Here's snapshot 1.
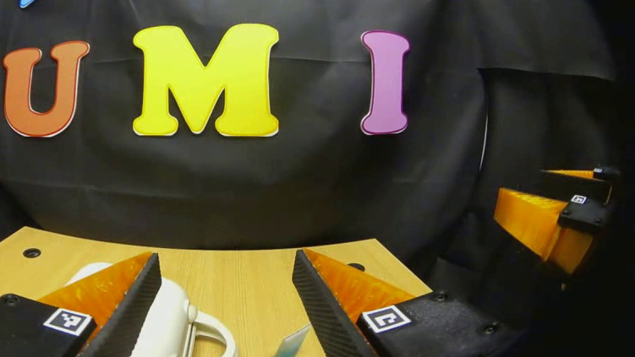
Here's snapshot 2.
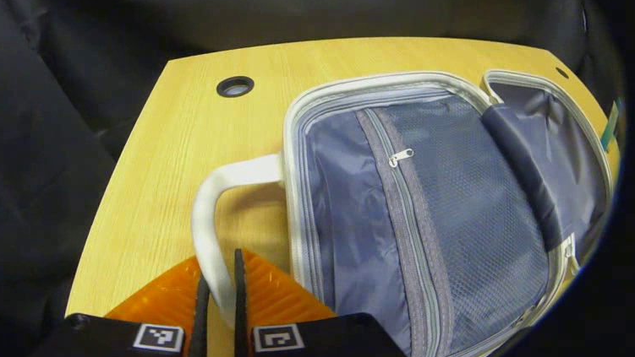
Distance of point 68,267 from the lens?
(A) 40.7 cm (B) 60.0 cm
A

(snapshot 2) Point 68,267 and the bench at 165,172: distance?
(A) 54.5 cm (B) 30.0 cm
A

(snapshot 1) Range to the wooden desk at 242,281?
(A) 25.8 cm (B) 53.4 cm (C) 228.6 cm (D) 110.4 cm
B

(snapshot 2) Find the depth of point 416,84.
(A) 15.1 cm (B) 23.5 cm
B

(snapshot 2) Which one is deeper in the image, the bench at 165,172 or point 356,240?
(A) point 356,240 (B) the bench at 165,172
B

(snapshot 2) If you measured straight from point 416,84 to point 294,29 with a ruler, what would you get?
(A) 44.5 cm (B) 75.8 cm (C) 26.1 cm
C

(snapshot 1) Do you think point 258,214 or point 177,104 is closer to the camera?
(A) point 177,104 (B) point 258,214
A

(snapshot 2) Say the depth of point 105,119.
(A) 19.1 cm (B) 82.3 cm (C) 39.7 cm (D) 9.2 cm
C

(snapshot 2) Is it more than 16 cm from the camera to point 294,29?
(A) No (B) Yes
B

